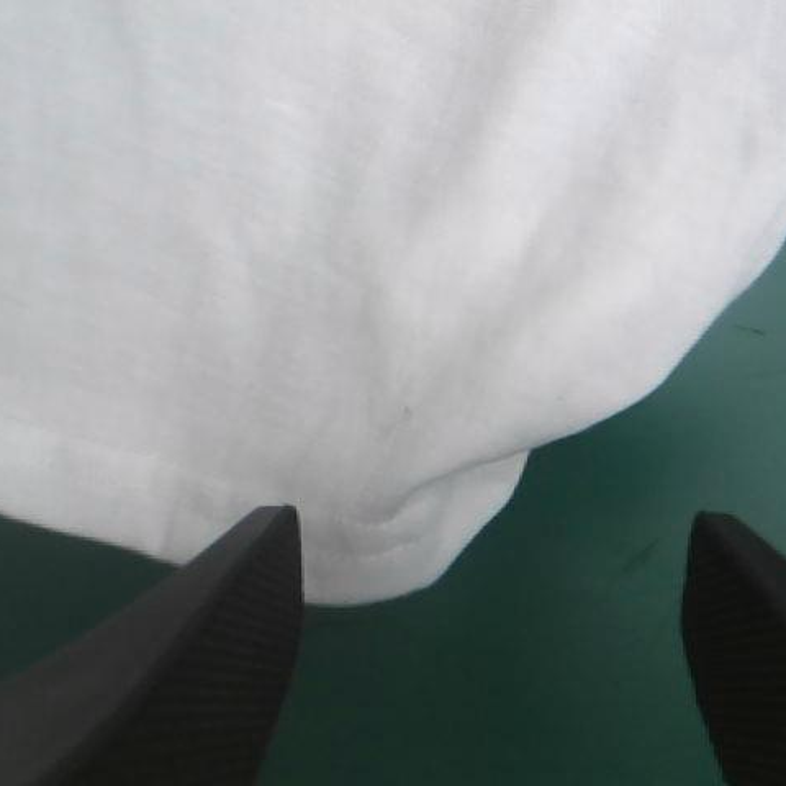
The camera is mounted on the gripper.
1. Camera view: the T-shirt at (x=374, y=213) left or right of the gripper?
left
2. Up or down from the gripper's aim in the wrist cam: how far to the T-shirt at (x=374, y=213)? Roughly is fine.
up by 43 mm
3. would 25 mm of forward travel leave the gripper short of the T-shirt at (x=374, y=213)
yes
